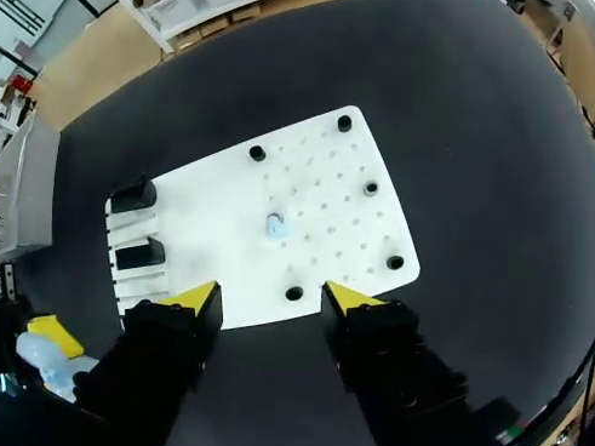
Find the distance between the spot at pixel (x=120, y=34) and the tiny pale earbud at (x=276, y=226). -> About 2592 mm.
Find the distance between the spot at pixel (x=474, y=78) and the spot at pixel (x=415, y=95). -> About 89 mm.
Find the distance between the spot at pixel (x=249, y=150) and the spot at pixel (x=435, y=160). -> About 168 mm.
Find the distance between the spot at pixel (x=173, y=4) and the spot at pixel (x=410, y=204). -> About 1560 mm.
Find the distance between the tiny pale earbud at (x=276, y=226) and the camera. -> 202 mm from the camera.
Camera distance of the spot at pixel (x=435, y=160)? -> Looks like 198 mm.
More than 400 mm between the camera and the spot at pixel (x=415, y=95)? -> No
